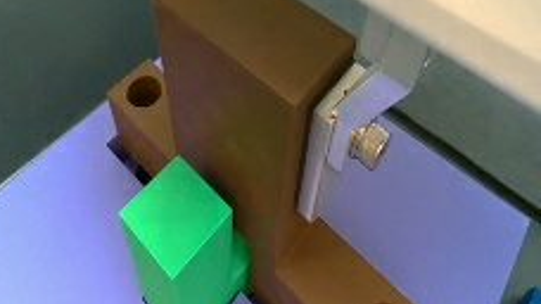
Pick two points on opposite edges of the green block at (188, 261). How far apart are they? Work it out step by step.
Real size ≈ 6.0 cm
Endpoints: (129, 202), (228, 301)
Size in pixels = √((228 − 129)² + (301 − 202)²) = 140 px
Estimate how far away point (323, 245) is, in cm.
16.4
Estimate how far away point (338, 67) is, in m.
0.109
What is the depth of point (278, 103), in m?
0.103
